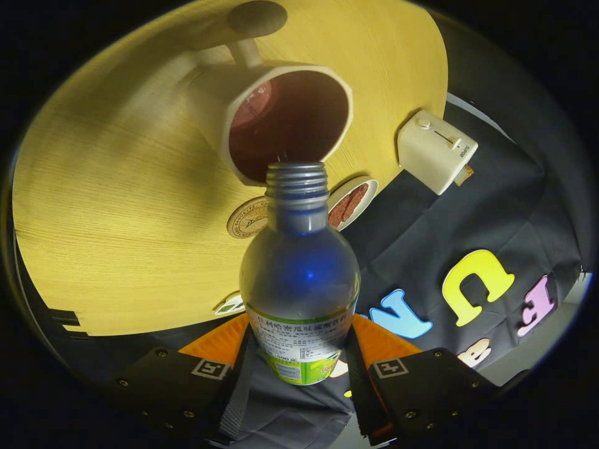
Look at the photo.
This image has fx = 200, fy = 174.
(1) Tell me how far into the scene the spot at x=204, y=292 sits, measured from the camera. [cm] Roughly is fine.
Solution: The camera is 45 centimetres from the spot at x=204, y=292.
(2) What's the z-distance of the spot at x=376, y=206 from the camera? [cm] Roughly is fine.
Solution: 74 centimetres or so.
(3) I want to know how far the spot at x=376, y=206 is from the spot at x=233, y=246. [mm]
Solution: Just about 565 millimetres.
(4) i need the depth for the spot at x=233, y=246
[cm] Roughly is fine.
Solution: It's roughly 38 centimetres from the lens.
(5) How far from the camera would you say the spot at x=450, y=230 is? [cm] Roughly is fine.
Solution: It's 61 centimetres away.
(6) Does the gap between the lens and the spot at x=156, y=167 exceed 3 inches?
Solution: yes
